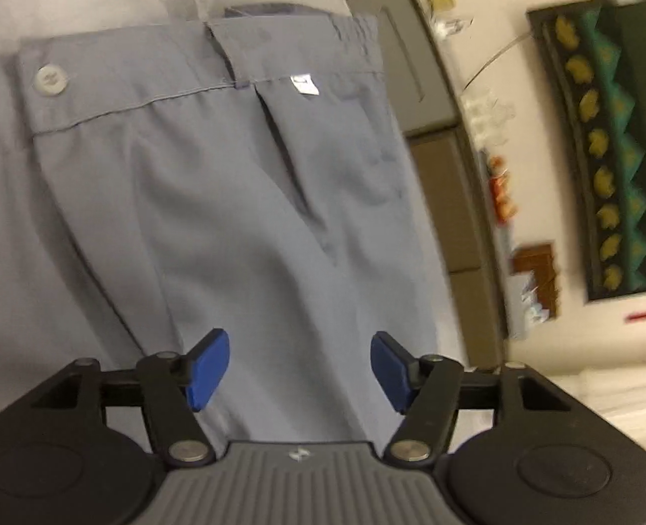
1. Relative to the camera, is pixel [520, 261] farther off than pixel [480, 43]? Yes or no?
yes
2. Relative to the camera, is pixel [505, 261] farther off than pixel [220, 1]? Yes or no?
yes
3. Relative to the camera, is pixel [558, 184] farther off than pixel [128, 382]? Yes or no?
yes
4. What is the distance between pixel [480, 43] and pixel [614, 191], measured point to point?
approx 0.88 metres
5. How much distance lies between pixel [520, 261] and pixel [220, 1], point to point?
approx 1.79 metres
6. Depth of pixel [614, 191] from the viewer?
Somewhere near 1.24 metres.
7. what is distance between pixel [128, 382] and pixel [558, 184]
About 1.81 metres, straight-line.
